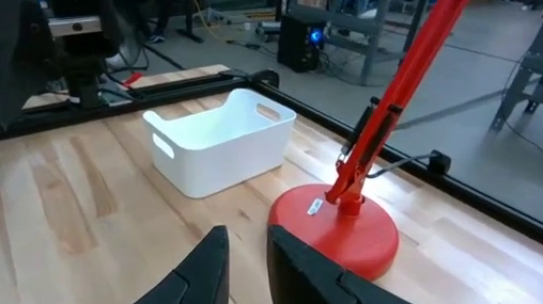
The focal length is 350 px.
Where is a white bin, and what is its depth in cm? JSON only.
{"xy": [219, 145], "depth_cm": 43.2}
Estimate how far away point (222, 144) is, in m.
0.43
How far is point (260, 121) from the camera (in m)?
0.58
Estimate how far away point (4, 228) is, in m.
0.41
